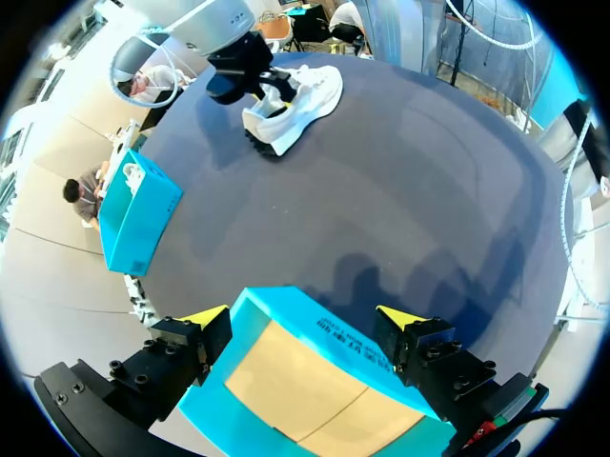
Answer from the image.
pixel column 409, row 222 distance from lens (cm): 30.3
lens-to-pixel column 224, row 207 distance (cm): 42.7
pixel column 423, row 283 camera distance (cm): 27.4
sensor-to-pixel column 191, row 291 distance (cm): 40.7
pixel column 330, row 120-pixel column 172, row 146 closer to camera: pixel column 330, row 120
